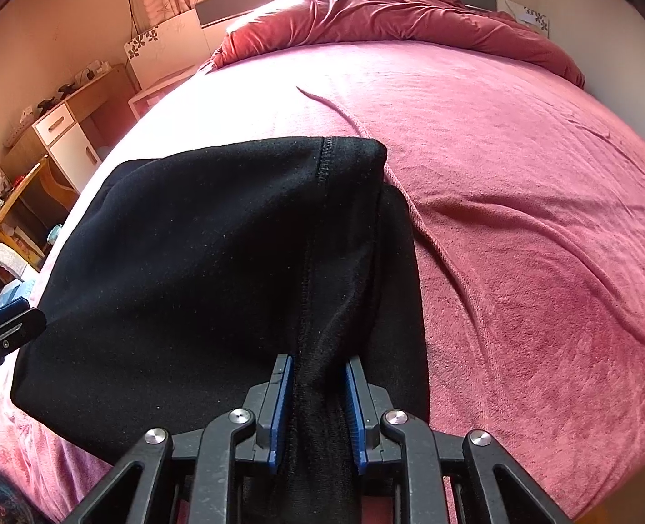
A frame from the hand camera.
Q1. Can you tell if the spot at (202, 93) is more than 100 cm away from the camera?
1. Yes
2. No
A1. 2

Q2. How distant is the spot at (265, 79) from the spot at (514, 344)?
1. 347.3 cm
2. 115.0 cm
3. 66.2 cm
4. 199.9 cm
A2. 3

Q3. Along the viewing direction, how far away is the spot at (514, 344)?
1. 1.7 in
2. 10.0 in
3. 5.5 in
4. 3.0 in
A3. 3

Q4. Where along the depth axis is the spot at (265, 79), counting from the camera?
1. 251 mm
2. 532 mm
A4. 2

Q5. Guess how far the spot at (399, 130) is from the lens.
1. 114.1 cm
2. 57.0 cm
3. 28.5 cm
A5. 3

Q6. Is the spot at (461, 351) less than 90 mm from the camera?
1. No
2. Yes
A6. 1

